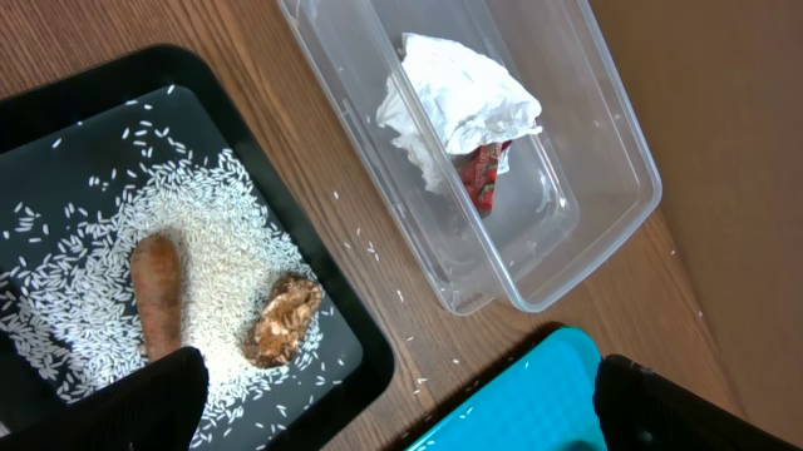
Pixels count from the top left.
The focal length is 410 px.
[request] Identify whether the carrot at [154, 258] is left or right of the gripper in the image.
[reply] Pretty sure it's left.
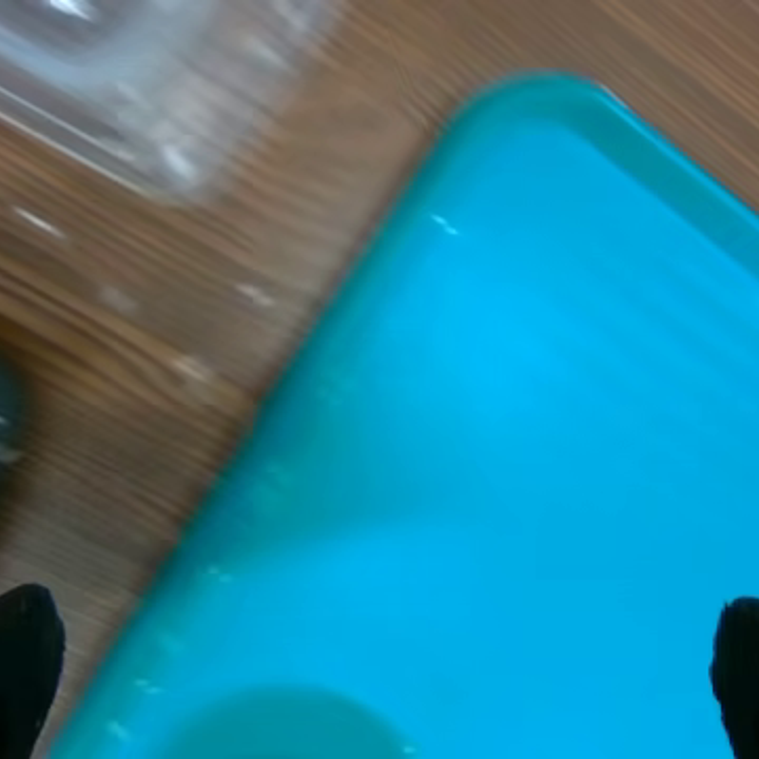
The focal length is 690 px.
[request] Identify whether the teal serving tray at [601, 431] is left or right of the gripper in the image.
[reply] Pretty sure it's right.
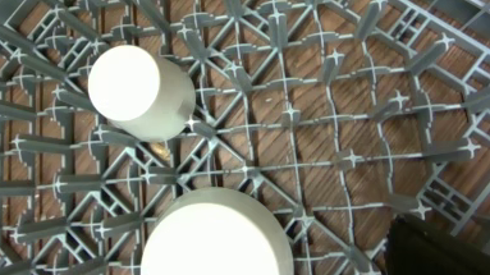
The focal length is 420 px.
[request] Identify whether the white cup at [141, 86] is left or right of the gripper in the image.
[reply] Pretty sure it's left.
